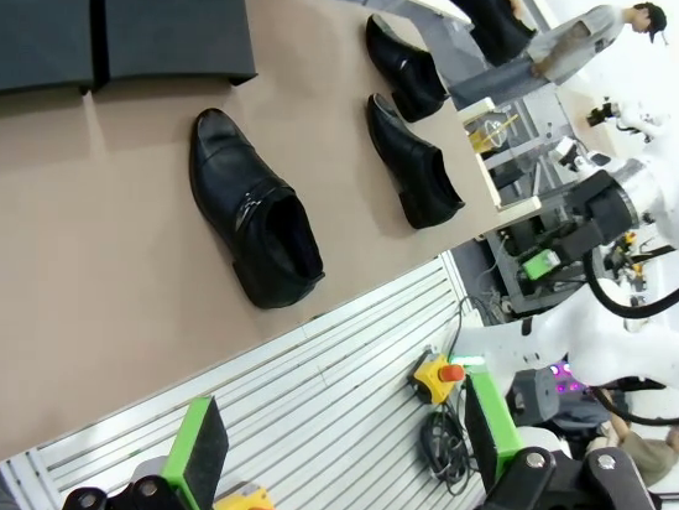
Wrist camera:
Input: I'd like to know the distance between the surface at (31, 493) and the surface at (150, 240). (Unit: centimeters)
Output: 36.0 cm.
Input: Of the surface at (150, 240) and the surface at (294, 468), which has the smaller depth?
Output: The surface at (150, 240).
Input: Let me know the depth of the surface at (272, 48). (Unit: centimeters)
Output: 70.1 cm.
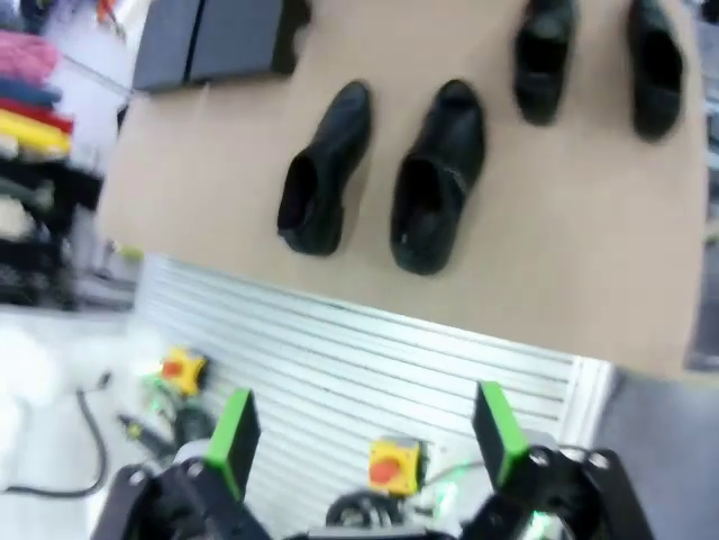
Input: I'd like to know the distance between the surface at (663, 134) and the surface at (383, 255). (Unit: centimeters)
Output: 41.7 cm.
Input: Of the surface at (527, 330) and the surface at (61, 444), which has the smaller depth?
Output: The surface at (527, 330).
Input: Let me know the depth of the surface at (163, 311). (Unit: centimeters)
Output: 91.9 cm.
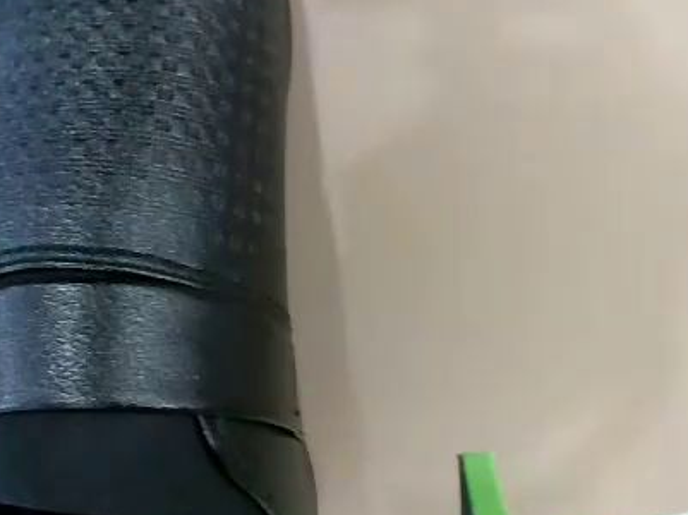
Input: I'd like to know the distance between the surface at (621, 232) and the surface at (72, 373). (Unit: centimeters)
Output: 15.2 cm.
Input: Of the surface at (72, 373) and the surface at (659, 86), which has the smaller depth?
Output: The surface at (72, 373).
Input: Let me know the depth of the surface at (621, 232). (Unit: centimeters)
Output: 17.3 cm.
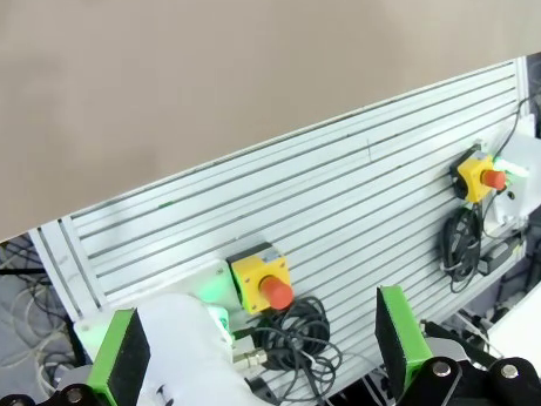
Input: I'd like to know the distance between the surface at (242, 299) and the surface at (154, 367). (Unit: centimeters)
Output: 18.2 cm.
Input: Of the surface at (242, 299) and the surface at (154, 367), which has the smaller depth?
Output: The surface at (154, 367).
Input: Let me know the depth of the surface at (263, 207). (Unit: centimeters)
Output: 63.4 cm.
